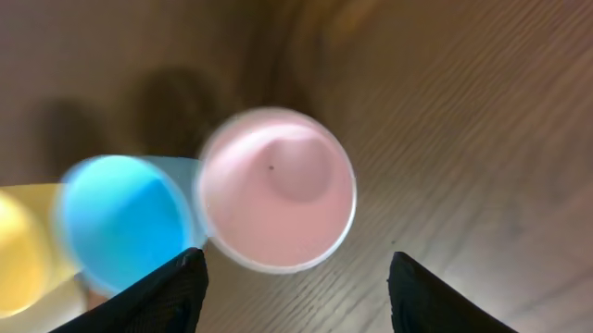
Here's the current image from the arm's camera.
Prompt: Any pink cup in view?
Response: Yep

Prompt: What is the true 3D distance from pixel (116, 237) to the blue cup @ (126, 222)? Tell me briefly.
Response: Around 1.0 centimetres.

